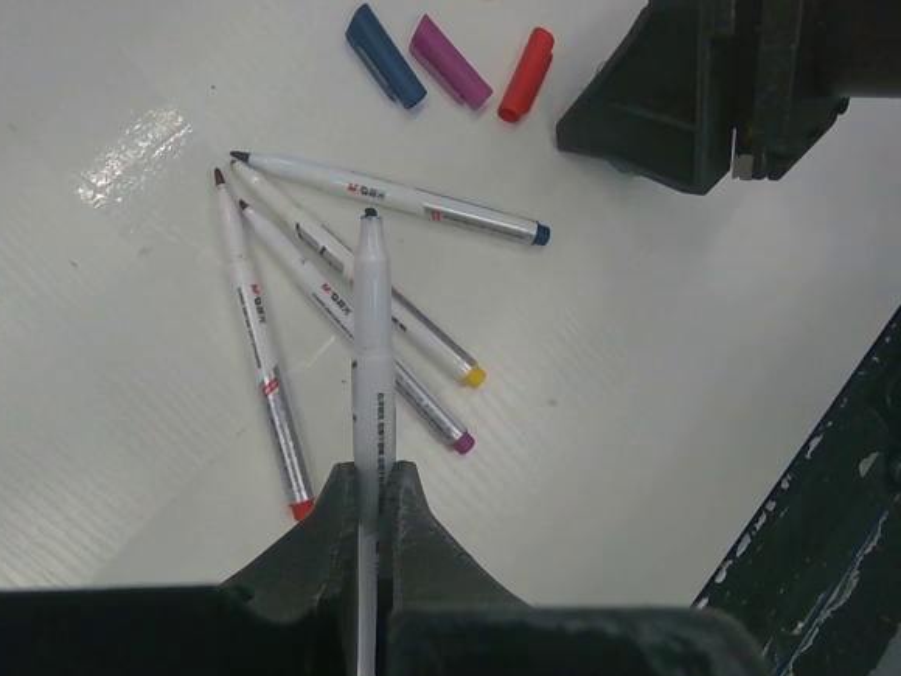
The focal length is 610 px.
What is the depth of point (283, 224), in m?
0.232
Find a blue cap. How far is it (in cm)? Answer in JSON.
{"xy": [384, 55], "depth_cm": 24.0}
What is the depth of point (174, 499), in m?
0.219
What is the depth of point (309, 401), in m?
0.236
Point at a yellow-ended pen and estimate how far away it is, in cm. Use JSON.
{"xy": [435, 339], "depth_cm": 24.5}
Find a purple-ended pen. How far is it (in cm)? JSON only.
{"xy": [426, 407], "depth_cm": 24.2}
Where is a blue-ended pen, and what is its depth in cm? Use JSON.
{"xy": [420, 202], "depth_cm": 24.4}
